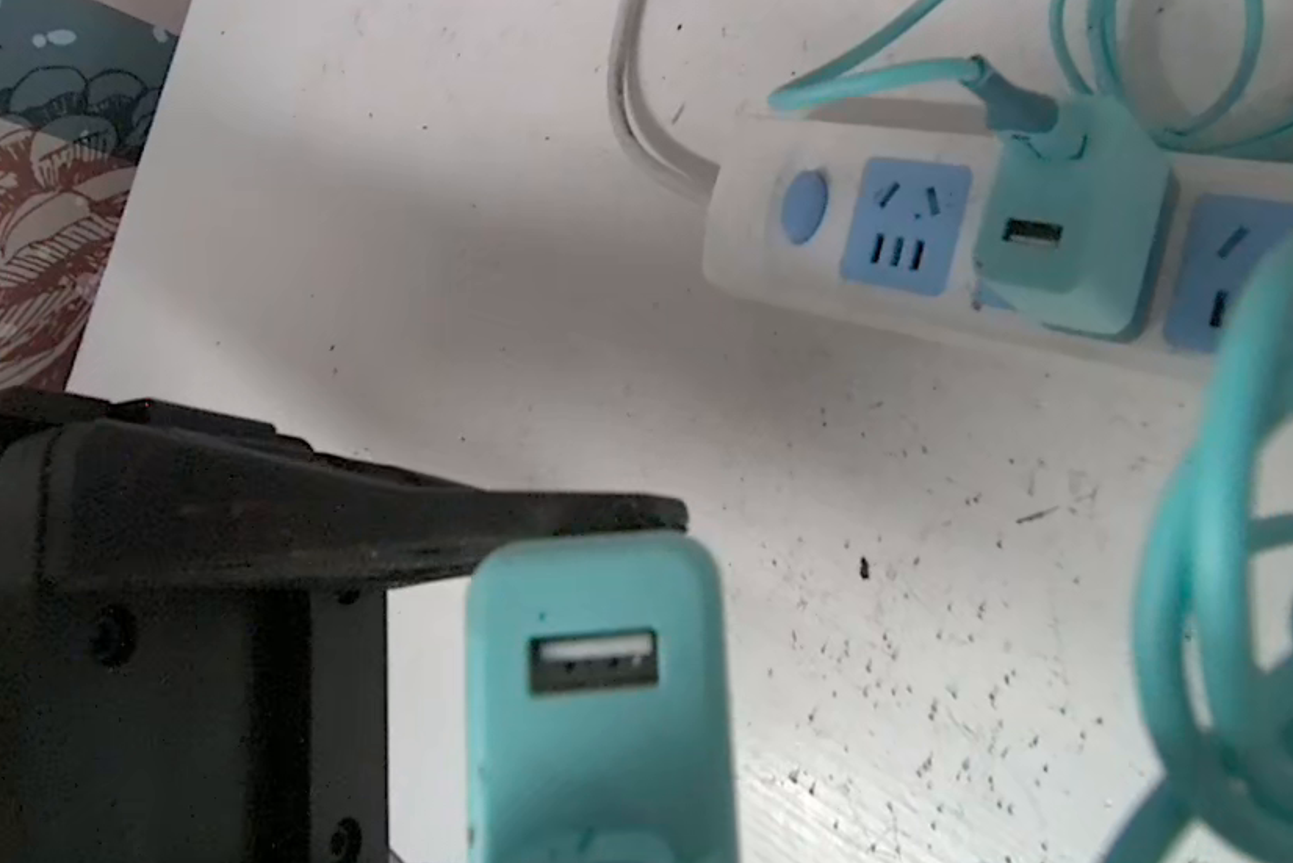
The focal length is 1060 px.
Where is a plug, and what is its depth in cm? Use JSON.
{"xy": [601, 704], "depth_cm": 10.0}
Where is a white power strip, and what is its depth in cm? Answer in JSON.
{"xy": [841, 221], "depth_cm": 30.3}
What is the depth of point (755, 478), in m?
0.34
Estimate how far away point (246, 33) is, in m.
0.60
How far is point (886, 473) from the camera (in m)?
0.31
